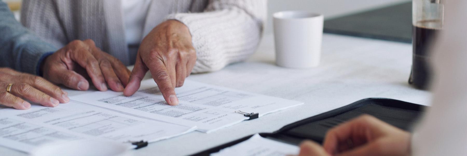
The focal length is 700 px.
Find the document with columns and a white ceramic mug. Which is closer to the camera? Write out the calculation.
Document with columns: pixel (190, 104), depth ≈ 95.9 cm
White ceramic mug: pixel (298, 38), depth ≈ 115.1 cm
Compare the depths: 95.9 < 115.1
Closer to the camera: document with columns
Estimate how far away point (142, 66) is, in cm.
104.6
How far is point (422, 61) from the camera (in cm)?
100.2
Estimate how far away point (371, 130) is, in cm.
71.4
